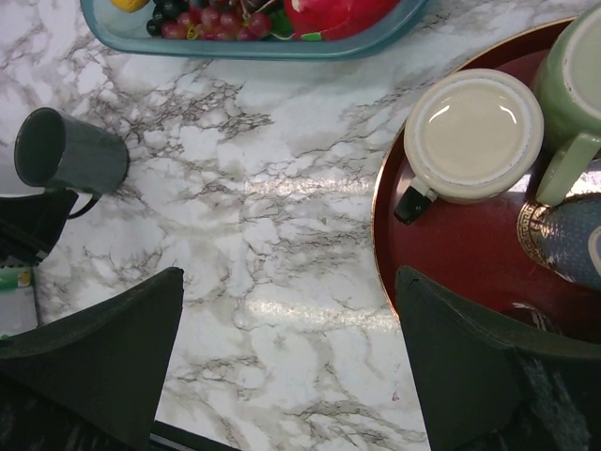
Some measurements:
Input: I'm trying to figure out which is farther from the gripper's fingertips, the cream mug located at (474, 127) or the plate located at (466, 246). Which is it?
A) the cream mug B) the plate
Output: B
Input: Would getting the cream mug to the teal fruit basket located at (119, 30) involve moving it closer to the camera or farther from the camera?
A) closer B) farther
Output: B
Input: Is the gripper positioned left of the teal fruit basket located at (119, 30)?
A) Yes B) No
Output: B
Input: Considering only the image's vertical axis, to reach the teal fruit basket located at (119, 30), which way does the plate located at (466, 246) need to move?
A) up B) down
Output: A
